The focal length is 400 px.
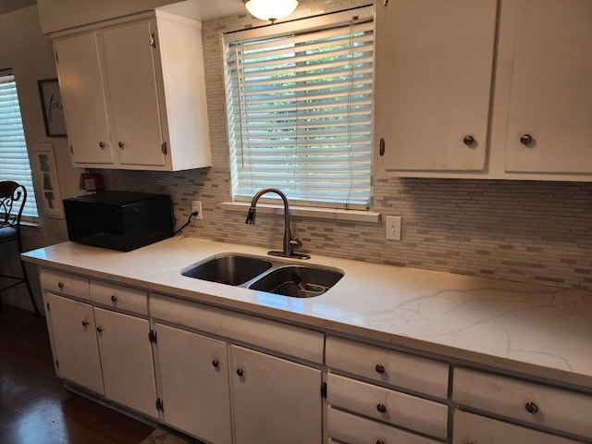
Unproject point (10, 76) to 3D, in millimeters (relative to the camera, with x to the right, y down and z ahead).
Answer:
(-2253, -1150, 3152)

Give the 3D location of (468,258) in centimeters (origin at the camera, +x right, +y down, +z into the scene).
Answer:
(76, 16, 175)

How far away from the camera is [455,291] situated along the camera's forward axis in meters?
1.60

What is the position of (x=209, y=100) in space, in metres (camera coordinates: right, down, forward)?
(-0.49, -0.69, 2.27)

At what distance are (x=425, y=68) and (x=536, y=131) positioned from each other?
0.42 meters

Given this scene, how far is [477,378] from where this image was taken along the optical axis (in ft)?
4.01

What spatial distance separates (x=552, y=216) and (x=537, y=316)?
43 centimetres

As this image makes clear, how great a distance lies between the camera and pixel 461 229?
1744 millimetres

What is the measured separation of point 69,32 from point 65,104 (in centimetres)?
40

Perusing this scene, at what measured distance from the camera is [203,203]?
2.44 m

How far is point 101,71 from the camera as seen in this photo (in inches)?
86.7

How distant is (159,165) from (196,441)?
4.72 ft

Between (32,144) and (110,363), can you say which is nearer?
(110,363)

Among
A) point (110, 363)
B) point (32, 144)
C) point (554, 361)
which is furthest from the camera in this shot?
point (32, 144)

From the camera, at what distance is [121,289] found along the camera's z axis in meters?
1.95

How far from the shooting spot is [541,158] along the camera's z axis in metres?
1.29

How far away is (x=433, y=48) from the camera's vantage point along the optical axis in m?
1.39

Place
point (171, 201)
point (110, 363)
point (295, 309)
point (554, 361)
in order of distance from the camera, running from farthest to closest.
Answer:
point (171, 201) → point (110, 363) → point (295, 309) → point (554, 361)

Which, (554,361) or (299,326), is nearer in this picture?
(554,361)

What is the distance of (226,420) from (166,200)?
1341mm

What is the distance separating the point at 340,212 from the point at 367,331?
2.56 ft

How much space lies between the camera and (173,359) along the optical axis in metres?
1.86

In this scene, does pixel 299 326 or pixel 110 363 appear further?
pixel 110 363
